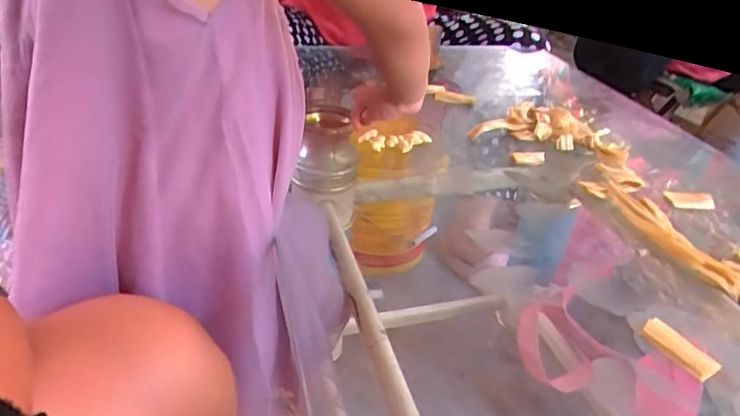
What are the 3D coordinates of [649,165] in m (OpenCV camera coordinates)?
(0.853, -0.129, 1.608)

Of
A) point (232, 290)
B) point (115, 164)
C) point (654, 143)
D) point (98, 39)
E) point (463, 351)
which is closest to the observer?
point (98, 39)

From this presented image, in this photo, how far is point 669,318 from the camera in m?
0.362

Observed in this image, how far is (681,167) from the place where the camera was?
162.0 cm

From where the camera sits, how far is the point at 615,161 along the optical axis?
553mm

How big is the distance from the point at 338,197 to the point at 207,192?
279mm

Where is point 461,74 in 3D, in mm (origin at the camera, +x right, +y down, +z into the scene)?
(193, -283, 1118)

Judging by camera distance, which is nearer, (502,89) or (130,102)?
(130,102)

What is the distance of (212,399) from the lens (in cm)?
33.3

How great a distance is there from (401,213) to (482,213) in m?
0.180

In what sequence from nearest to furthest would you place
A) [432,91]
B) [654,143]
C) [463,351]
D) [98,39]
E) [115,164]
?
[98,39], [115,164], [432,91], [463,351], [654,143]

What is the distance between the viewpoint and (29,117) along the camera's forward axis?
0.305m

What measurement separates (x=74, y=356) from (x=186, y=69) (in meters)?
0.173

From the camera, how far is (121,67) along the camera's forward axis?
30.2cm

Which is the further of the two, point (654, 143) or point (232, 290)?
point (654, 143)

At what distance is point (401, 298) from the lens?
1.050m

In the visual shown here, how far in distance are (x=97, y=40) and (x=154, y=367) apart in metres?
0.187

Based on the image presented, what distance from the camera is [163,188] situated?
13.42 inches

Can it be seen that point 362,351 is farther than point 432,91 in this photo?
Yes

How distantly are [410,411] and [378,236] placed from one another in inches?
24.89

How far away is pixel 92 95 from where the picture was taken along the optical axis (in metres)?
0.304

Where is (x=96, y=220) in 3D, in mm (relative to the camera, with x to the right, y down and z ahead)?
(-179, 8, 345)
